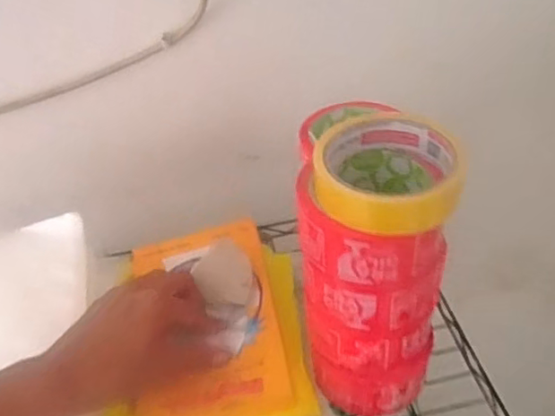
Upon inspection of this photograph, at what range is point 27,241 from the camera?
523 millimetres

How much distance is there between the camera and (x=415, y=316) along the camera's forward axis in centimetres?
40.8

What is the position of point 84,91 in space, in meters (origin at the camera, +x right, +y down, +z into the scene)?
(-0.197, -0.118, 0.592)

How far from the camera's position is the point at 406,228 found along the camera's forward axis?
34.8cm

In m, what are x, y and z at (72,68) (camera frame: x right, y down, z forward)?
(-0.202, -0.137, 0.570)

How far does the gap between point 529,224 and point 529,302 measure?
0.525 ft

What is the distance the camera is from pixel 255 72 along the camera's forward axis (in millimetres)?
626

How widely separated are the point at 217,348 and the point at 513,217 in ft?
2.536

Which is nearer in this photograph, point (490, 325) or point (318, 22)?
point (318, 22)

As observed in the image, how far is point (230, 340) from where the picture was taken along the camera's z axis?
48.0 centimetres

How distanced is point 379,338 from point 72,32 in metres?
0.397

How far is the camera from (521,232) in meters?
1.072

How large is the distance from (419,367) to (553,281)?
30.30 inches

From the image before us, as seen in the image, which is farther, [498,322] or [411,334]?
[498,322]

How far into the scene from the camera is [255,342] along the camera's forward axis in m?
0.471

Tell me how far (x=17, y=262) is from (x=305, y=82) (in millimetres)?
348

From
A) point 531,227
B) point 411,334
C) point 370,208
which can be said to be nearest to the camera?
point 370,208

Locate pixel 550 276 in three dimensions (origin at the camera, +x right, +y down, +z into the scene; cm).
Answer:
(51.3, 12.9, 109.1)

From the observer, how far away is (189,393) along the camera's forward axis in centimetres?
45.0

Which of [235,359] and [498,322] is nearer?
[235,359]

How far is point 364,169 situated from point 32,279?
304 millimetres

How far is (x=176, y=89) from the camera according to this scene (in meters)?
0.614

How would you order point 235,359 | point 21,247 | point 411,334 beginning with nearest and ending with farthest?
point 411,334 < point 235,359 < point 21,247
